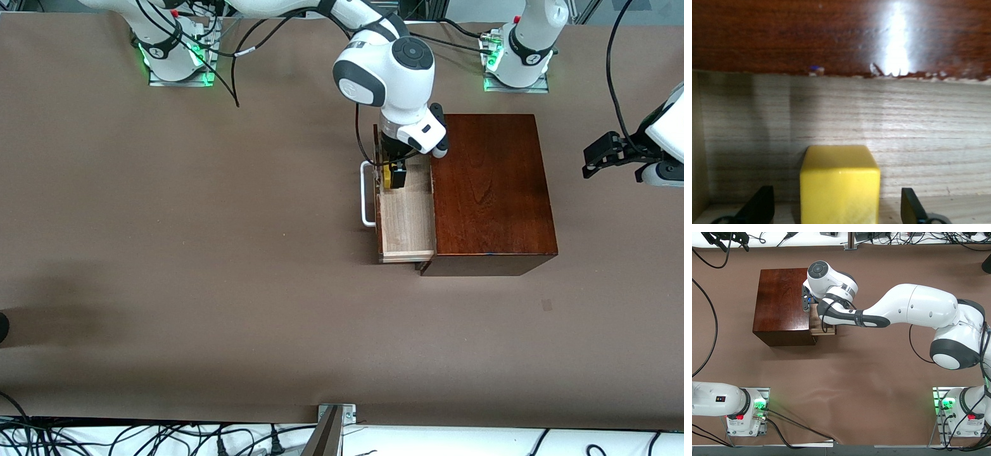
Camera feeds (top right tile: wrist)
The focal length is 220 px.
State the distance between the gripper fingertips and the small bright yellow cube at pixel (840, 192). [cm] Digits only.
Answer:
3.4
